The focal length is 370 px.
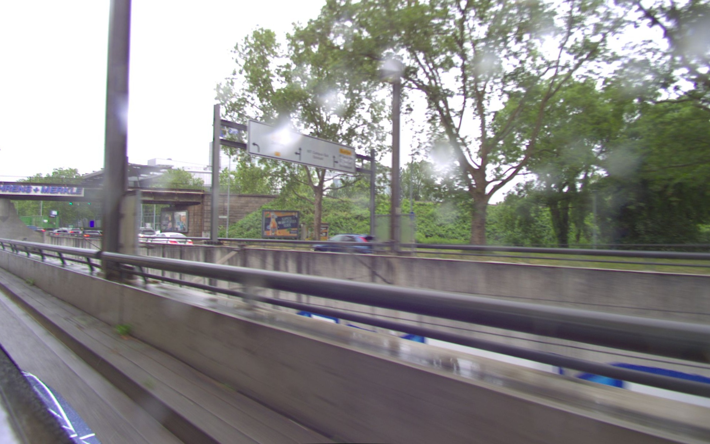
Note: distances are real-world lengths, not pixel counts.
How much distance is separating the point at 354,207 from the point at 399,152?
38.3 meters

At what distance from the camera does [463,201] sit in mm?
23373

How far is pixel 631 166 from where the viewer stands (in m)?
20.9

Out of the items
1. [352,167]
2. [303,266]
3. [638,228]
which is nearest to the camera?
[303,266]

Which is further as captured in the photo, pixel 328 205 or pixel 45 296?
pixel 328 205

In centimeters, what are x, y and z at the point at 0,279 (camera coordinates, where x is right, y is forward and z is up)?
(-960, 1016, -158)

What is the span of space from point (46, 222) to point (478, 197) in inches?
3383

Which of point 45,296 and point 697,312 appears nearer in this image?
point 697,312

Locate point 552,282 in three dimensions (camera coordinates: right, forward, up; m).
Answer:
(4.68, 8.52, -1.39)

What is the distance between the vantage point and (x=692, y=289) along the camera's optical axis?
6.96 metres

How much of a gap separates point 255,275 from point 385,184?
2040 centimetres

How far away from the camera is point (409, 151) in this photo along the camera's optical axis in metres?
28.2

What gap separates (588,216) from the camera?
95.7 ft

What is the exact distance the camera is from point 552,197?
3168 centimetres

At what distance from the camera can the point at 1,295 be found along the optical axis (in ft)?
27.5

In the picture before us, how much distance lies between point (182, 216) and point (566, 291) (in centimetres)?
4852

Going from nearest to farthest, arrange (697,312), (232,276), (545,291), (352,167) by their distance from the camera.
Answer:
(697,312) → (545,291) → (232,276) → (352,167)

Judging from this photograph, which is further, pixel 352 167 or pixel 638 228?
pixel 638 228

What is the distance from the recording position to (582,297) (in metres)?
8.10

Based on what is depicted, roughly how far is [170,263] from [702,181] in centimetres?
3274

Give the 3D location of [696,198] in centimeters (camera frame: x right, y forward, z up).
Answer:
(2686, 2857, 168)

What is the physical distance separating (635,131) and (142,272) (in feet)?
130

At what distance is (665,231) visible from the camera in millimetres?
27985
